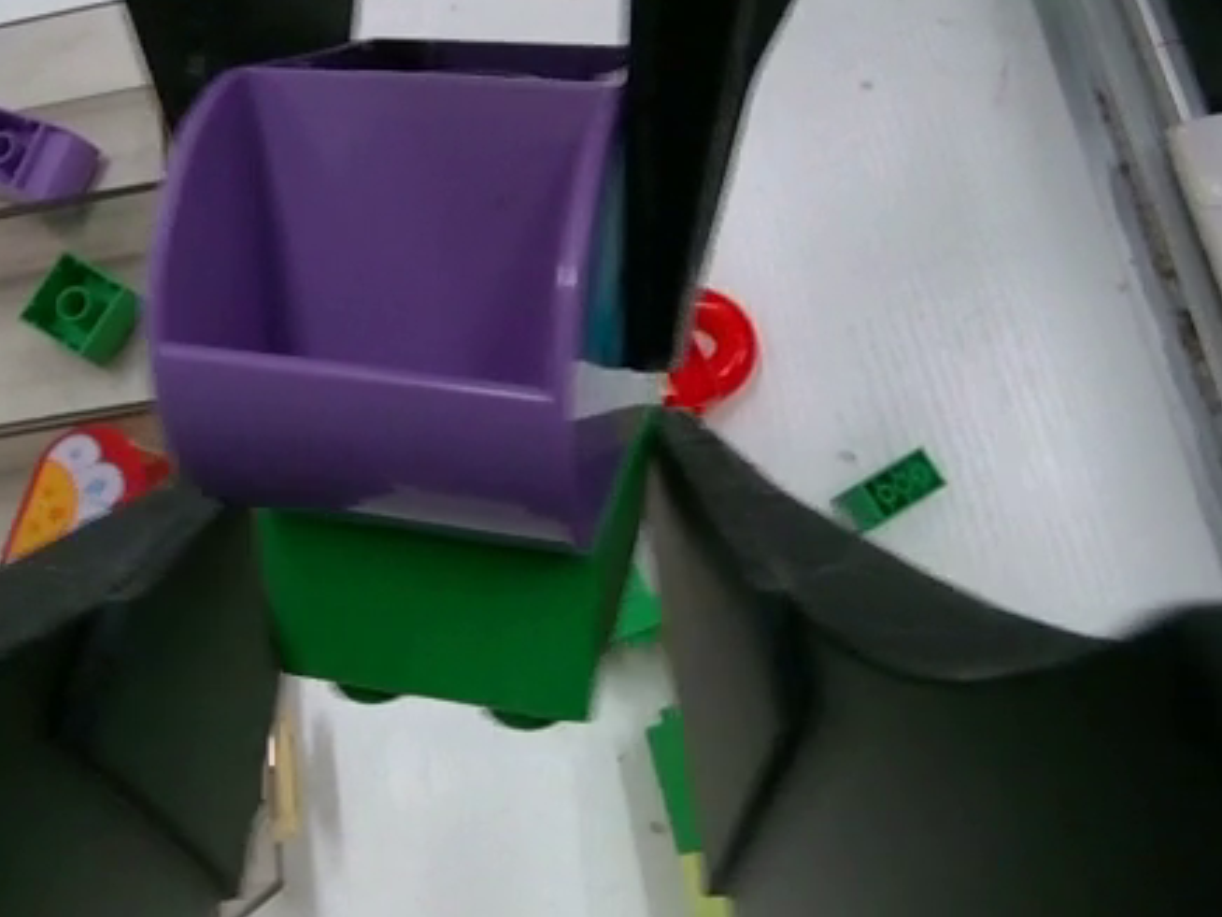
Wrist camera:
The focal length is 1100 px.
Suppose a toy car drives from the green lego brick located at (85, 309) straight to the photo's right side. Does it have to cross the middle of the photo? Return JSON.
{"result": "yes"}

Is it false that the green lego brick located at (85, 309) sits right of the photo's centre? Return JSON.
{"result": "yes"}

